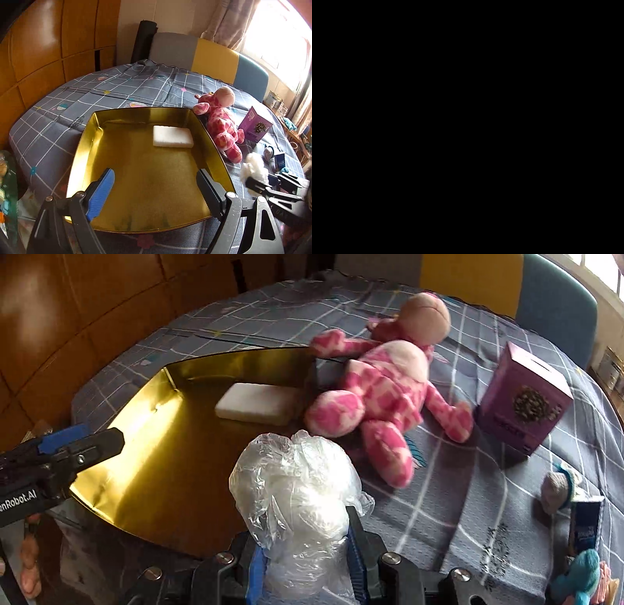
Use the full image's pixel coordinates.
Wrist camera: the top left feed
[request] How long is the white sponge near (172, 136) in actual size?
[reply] Around 9.7 cm long.
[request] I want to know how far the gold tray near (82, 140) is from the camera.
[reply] Approximately 21.9 cm.
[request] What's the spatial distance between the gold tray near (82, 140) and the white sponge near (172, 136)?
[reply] I'd say 20.6 cm.
